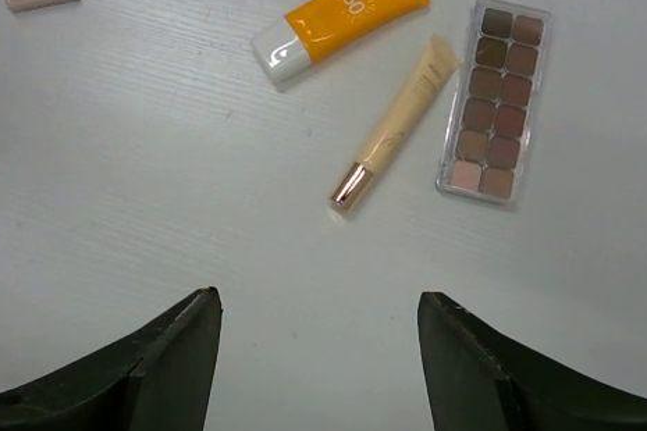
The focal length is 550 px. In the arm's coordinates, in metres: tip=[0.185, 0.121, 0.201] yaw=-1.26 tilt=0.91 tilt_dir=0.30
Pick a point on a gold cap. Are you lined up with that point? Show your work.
Gold cap: at (352, 186)
Spot straight below the gripper: (316, 276)
Error right in the picture ≈ 0.022 m
Error up in the picture ≈ 0.056 m
Picture right, in the arm's axes = (cos(yaw), sin(yaw)) = (cos(-1.26), sin(-1.26)) = (0.306, -0.952)
Picture up, in the arm's axes = (-sin(yaw), cos(yaw)) = (0.952, 0.306)
Move = error right * picture right + error up * picture up = 0.022 * (0.306, -0.952) + 0.056 * (0.952, 0.306) = (0.060, -0.004) m
Goal = tip + move = (0.185, 0.121) + (0.060, -0.004) = (0.245, 0.117) m
Length of the move = sqrt(0.060^2 + (-0.004)^2) = 0.060 m
Lined up (within 0.02 m)? 0.060 >= 0.02, so no
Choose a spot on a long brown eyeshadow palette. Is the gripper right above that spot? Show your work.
Long brown eyeshadow palette: at (497, 100)
Spot straight below the gripper: (316, 276)
Error right in the picture ≈ 0.117 m
Error up in the picture ≈ 0.113 m
Picture right, in the arm's axes = (cos(yaw), sin(yaw)) = (cos(-1.26), sin(-1.26)) = (0.306, -0.952)
Picture up, in the arm's axes = (-sin(yaw), cos(yaw)) = (0.952, 0.306)
Move = error right * picture right + error up * picture up = 0.117 * (0.306, -0.952) + 0.113 * (0.952, 0.306) = (0.143, -0.077) m
Goal = tip + move = (0.185, 0.121) + (0.143, -0.077) = (0.328, 0.044) m
Length of the move = sqrt(0.143^2 + (-0.077)^2) = 0.162 m
Lined up (within 0.02 m)? 0.162 >= 0.02, so no
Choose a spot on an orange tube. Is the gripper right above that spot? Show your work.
Orange tube: at (342, 11)
Spot straight below the gripper: (316, 276)
Error right in the picture ≈ 0.017 m
Error up in the picture ≈ 0.166 m
Picture right, in the arm's axes = (cos(yaw), sin(yaw)) = (cos(-1.26), sin(-1.26)) = (0.306, -0.952)
Picture up, in the arm's axes = (-sin(yaw), cos(yaw)) = (0.952, 0.306)
Move = error right * picture right + error up * picture up = 0.017 * (0.306, -0.952) + 0.166 * (0.952, 0.306) = (0.163, 0.035) m
Goal = tip + move = (0.185, 0.121) + (0.163, 0.035) = (0.348, 0.156) m
Length of the move = sqrt(0.163^2 + 0.035^2) = 0.167 m
Lined up (within 0.02 m)? 0.167 >= 0.02, so no
